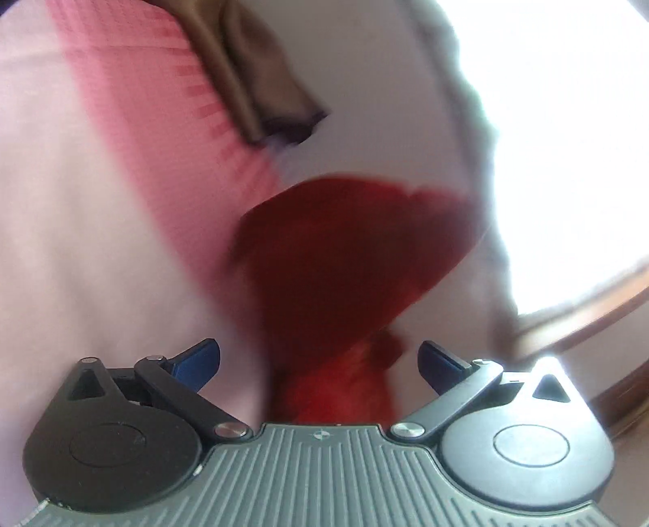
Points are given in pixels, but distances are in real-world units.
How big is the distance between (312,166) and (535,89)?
22.90 inches

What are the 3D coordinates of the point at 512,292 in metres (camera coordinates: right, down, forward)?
(0.531, 0.058, 0.730)

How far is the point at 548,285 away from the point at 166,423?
37.55 inches

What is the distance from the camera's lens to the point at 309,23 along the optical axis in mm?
435

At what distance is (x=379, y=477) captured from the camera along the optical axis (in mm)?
46

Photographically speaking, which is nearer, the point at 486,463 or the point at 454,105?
the point at 486,463

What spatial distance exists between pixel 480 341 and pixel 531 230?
33.3 centimetres

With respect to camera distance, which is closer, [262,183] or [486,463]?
[486,463]

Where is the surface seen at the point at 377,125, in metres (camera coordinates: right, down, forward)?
(0.100, -0.275, 0.513)

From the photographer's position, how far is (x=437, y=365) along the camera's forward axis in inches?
4.41

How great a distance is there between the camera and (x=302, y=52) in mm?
465

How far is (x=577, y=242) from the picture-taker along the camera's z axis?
0.640m

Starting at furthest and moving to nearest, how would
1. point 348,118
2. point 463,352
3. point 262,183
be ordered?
point 463,352 > point 348,118 > point 262,183

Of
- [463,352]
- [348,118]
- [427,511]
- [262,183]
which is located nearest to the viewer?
[427,511]

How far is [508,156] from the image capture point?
57.5 centimetres

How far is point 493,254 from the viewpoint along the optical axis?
2.058ft

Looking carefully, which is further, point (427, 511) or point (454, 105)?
point (454, 105)

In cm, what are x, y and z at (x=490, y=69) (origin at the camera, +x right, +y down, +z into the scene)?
(37.8, -45.9, 48.6)

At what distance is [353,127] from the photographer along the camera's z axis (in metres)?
0.520

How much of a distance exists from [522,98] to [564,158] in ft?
0.649

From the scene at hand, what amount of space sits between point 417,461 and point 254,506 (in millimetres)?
32

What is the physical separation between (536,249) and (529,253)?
0.025 meters

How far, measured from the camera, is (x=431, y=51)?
44.0 centimetres
